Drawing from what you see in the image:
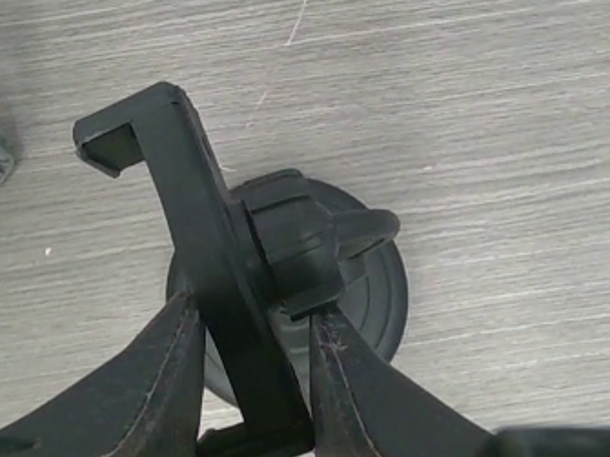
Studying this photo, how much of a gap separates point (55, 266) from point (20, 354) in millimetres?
45

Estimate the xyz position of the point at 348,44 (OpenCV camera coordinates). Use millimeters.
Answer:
(21, -90, 351)

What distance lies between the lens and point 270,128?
1.138 ft

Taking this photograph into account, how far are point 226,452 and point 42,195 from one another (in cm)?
24.6

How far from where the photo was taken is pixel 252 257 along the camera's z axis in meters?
0.129

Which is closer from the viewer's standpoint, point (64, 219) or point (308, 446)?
point (308, 446)

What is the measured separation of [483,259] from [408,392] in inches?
10.58

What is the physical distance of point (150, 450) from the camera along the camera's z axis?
7.9 centimetres

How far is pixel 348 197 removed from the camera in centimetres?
34.2

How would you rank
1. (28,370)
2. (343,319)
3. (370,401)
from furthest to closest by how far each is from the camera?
(28,370)
(343,319)
(370,401)

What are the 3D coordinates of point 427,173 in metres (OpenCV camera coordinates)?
(0.059, -0.027, 0.351)

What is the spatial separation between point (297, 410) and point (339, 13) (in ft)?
0.862

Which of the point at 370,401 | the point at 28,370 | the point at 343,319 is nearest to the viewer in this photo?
the point at 370,401

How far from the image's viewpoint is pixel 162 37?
34.5 centimetres

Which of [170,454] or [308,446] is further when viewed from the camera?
[308,446]

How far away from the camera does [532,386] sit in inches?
13.86

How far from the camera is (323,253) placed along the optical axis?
0.430 feet

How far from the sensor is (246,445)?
0.127m

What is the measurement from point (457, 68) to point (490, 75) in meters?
0.017

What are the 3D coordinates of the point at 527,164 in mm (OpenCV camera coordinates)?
(108, -31, 355)

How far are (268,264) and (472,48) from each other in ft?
0.857

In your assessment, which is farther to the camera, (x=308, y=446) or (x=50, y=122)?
(x=50, y=122)

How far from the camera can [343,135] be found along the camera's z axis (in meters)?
0.349
